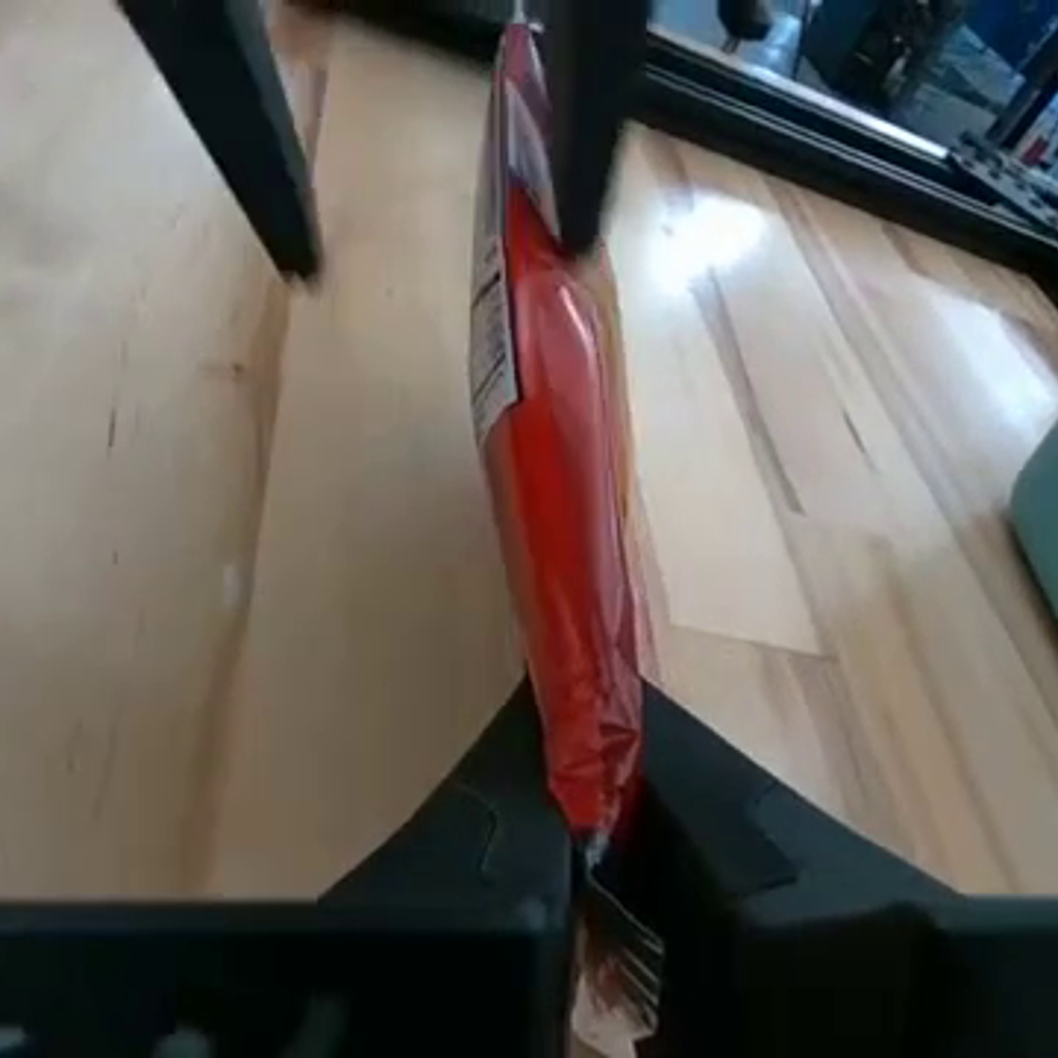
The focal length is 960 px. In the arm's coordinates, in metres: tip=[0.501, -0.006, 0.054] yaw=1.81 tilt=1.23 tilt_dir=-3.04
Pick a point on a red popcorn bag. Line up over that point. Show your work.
Red popcorn bag: at (551, 559)
Where the gripper would land: (430, 920)
Error right in the image ≈ -0.014 m, ignoring height (the point only appears right of the landing spot because of the viewpoint)
Error up in the image ≈ -0.003 m
Image right, in the arm's axes = (cos(yaw), sin(yaw)) = (cos(1.81), sin(1.81)) = (-0.237, 0.972)
Image up, in the arm's axes = (-sin(yaw), cos(yaw)) = (-0.972, -0.237)
Move = error right * image right + error up * image up = -0.014 * (-0.237, 0.972) + (-0.003) * (-0.972, -0.237) = (0.006, -0.013) m
Goal = tip + move = (0.501, -0.006) + (0.006, -0.013) = (0.507, -0.019) m
Distance to move = sqrt(0.006^2 + (-0.013)^2) = 0.014 m
Lined up before moving (within 0.02 m)? 0.014 < 0.02, so yes
